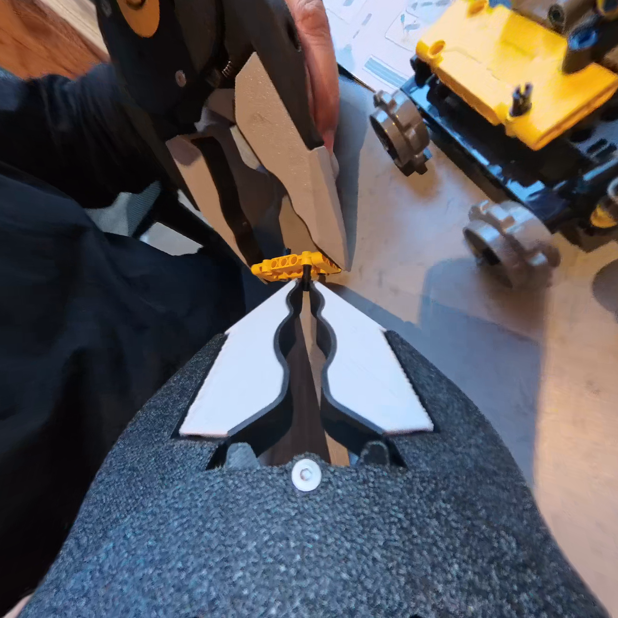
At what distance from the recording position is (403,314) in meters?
0.137

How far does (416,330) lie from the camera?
0.133 m

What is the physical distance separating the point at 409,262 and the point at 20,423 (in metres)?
0.282

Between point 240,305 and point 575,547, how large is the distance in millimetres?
296

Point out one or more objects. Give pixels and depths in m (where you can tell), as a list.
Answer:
- thin black pin [305,277]
- partly built toy vehicle [521,83]: 0.087 m

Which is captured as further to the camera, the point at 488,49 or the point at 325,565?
the point at 488,49

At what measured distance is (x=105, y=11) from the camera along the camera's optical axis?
0.114 metres

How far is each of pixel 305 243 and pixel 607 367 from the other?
0.157m

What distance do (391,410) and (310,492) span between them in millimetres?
29

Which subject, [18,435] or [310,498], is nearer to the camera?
[310,498]

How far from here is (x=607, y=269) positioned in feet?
0.318

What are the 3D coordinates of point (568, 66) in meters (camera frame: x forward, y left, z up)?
(0.078, -0.079, 0.073)

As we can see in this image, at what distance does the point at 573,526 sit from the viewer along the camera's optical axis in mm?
92

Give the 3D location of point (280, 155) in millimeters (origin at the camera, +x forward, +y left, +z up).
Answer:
(121, 13, 71)

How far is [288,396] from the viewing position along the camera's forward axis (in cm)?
7.4

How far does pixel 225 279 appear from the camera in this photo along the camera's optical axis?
12.79 inches

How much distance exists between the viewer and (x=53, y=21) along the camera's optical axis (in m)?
0.528

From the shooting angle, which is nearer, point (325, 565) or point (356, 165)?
point (325, 565)
